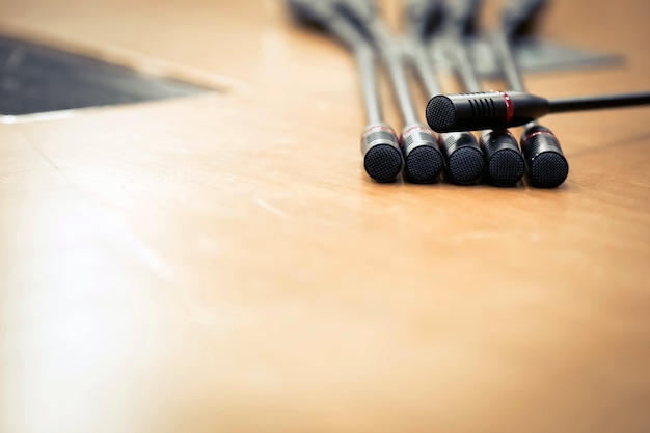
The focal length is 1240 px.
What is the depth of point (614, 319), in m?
0.442
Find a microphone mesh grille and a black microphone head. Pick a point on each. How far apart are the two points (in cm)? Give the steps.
Microphone mesh grille: at (506, 167), depth ≈ 54.6 cm
Black microphone head: at (483, 110), depth ≈ 54.3 cm
Gap across the image ≈ 2.7 cm
Depth gap = 54.6 − 54.3 = 0.3 cm
Distance = √(gap across the image² + depth gap²) = √(2.7² + 0.3²) = 2.7 cm
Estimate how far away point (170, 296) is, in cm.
44.7
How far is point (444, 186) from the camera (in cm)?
55.4
